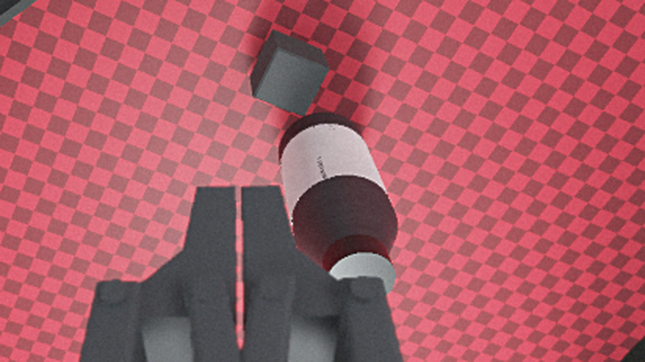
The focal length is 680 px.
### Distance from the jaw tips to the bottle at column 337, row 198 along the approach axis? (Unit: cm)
11.6 cm

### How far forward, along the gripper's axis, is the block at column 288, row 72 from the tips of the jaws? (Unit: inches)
7.0 in

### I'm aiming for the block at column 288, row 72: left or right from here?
right

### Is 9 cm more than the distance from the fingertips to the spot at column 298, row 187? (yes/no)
no

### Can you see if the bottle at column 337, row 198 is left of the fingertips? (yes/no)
no

